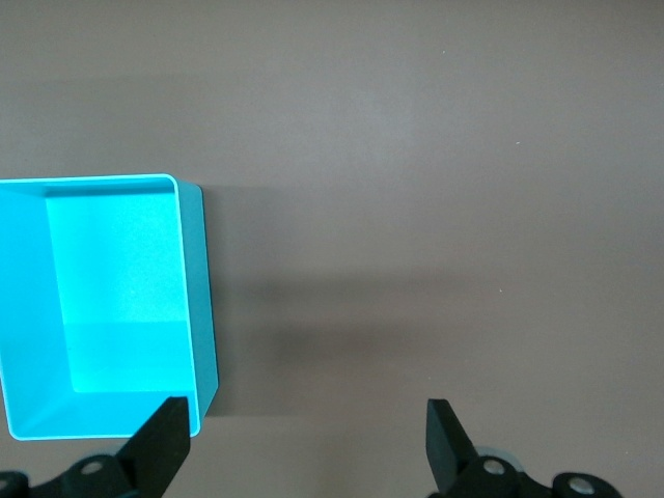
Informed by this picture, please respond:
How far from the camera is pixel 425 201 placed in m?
0.534

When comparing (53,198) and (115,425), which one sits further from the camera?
(53,198)

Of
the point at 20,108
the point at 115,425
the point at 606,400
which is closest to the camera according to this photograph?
the point at 115,425

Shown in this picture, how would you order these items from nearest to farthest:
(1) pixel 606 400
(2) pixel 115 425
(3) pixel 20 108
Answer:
(2) pixel 115 425
(3) pixel 20 108
(1) pixel 606 400

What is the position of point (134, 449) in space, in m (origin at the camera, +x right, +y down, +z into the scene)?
(-0.058, 0.057, 0.115)

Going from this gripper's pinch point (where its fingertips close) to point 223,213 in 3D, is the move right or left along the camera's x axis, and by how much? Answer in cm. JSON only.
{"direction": "left", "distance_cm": 14.1}

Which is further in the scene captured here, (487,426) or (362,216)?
(487,426)

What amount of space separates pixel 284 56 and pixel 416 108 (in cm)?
18.1

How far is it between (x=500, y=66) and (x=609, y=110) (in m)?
0.151

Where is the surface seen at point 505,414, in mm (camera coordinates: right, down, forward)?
(247, 233, 578)

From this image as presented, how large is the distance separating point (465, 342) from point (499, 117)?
30.5 centimetres

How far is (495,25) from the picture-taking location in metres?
0.498

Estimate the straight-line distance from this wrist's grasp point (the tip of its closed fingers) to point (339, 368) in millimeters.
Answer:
423

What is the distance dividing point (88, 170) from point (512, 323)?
2.023 feet

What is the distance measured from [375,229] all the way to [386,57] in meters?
0.220

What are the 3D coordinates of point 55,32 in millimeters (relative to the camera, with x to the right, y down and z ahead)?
(-361, -285, 515)

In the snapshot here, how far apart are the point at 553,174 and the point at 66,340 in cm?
70.5

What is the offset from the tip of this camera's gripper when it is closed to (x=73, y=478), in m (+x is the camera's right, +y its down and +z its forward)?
(-0.055, -0.006, -0.065)

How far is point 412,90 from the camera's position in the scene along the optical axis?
51.3cm

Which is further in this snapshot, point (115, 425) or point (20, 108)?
point (20, 108)

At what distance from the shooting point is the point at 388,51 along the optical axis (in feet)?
1.661

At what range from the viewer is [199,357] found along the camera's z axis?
0.478 m

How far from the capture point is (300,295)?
1.834 feet

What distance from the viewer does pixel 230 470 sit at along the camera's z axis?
605 mm

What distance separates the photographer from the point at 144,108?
0.526 metres

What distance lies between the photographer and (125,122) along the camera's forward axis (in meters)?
0.530

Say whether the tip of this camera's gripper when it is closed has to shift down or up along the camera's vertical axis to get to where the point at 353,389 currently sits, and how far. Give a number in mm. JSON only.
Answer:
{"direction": "down", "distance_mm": 134}
